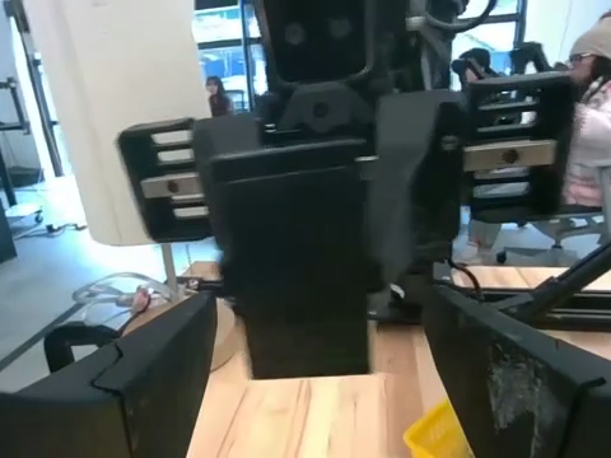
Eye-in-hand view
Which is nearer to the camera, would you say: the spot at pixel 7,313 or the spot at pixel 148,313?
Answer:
Comparing the spot at pixel 7,313 and the spot at pixel 148,313, the smaller distance from the camera belongs to the spot at pixel 148,313.
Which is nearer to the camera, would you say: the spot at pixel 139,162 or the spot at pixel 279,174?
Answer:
Comparing the spot at pixel 139,162 and the spot at pixel 279,174, the smaller distance from the camera belongs to the spot at pixel 279,174.
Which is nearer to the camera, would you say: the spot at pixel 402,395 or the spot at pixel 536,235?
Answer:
Comparing the spot at pixel 402,395 and the spot at pixel 536,235, the smaller distance from the camera belongs to the spot at pixel 402,395.
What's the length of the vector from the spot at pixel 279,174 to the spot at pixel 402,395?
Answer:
The direct distance between the spot at pixel 279,174 and the spot at pixel 402,395 works out to 39.1 centimeters.
